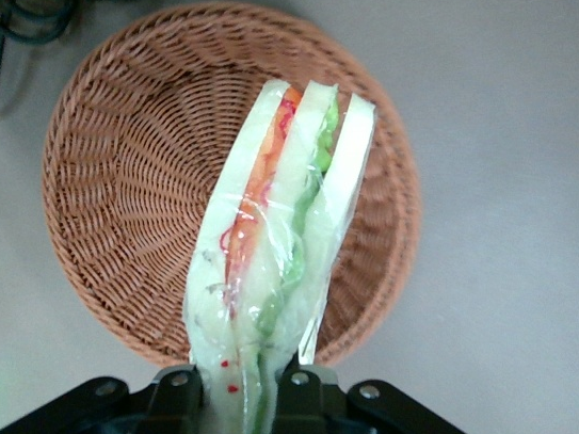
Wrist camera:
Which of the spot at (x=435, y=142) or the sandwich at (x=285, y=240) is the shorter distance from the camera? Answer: The sandwich at (x=285, y=240), it seems.
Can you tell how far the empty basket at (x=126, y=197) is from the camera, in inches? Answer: Estimated at 14.2 in.
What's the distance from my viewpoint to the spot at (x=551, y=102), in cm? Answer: 30.1 cm.
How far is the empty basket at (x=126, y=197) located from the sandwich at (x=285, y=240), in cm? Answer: roughly 27.2 cm
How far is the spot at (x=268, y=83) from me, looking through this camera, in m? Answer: I'd estimate 0.165 m.
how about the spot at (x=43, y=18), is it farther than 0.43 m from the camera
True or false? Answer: False
